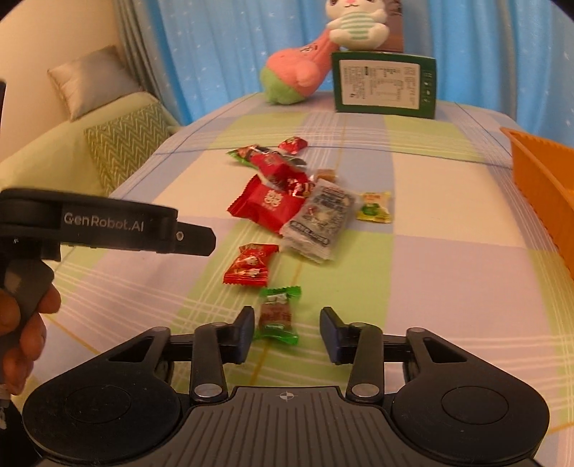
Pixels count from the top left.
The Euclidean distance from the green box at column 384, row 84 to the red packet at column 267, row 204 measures 38.3 centimetres.
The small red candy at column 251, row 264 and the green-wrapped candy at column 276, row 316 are 4.7 centimetres apart.
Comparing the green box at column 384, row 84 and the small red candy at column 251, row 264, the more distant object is the green box.
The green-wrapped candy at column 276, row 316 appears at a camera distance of 16.6 centimetres.
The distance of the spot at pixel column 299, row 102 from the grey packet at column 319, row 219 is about 47.0 centimetres.
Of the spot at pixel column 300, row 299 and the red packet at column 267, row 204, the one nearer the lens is the spot at pixel column 300, row 299.
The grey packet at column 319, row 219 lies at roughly 21.8 centimetres from the camera.
